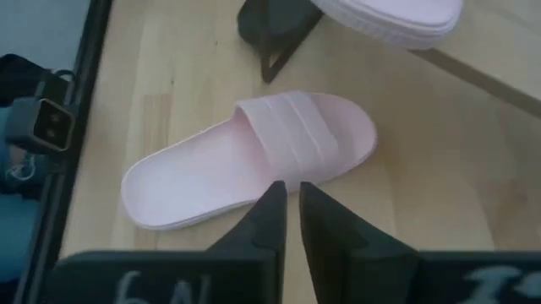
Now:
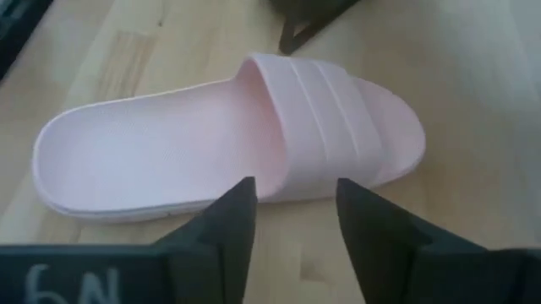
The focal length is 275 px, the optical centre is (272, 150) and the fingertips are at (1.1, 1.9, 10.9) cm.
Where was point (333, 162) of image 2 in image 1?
[304, 169]
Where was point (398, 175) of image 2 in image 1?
[357, 163]
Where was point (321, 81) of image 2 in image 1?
[292, 111]
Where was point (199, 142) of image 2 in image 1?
[220, 168]
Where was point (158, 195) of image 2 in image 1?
[201, 208]
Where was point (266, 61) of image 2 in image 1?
[249, 106]
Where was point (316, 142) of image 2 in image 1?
[290, 158]
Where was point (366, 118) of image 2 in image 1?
[326, 131]
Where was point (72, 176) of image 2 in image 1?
[148, 206]
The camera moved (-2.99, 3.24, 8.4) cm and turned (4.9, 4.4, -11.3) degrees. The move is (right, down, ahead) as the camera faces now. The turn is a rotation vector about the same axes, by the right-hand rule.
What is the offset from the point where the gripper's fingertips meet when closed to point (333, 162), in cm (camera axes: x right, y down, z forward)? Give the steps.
Same point in image 1: (304, 169)
Lens distortion: small
With the camera's turn undone = (304, 169) rotated by (-4.9, -4.4, 11.3) degrees = (276, 196)
Shift in x = 276 - 333 = -57 px
Pixels from centre = 276 - 272 = 4 px
Depth = (focal length * move right - pixels from centre * move ahead) / shift = (275 * (-2.99) - 4 * 8.4) / (-57) = (-822.25 - 33.6) / (-57) = -855.85 / (-57) = 15.0 cm
Right of the camera = (x - centre x) * depth / focal length = (333 - 272) * 15.0 / 275 = 3.3 cm
Down from the camera = (y - centre y) * depth / focal length = (162 - 150) * 15.0 / 275 = 0.7 cm
Offset = (right, down, depth) - fingertips = (3.3, 0.7, 15.0) - (1.1, 1.9, 10.9) = (2.2, -1.2, 4.1) cm
Is that point where the fingertips would close? no
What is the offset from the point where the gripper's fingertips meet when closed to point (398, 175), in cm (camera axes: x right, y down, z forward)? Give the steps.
Same point in image 1: (357, 163)
Lens distortion: small
With the camera's turn undone = (357, 163) rotated by (-4.9, -4.4, 11.3) degrees = (329, 200)
Shift in x = 329 - 398 = -69 px
Pixels from centre = 329 - 272 = 57 px
Depth = (focal length * move right - pixels from centre * move ahead) / shift = (275 * (-2.99) - 57 * 8.4) / (-69) = (-822.25 - 478.8) / (-69) = -1301.05 / (-69) = 18.9 cm
Right of the camera = (x - centre x) * depth / focal length = (398 - 272) * 18.9 / 275 = 8.7 cm
Down from the camera = (y - centre y) * depth / focal length = (175 - 150) * 18.9 / 275 = 1.7 cm
Offset = (right, down, depth) - fingertips = (8.7, 1.7, 18.9) - (1.1, 1.9, 10.9) = (7.6, -0.2, 8.0) cm
Is that point where the fingertips would close? no
